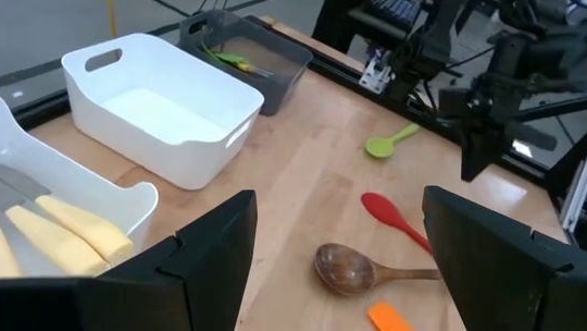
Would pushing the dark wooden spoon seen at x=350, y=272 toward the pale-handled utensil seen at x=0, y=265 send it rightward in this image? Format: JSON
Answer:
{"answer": "no"}
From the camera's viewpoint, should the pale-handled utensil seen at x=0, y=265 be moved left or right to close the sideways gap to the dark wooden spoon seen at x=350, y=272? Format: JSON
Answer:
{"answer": "right"}
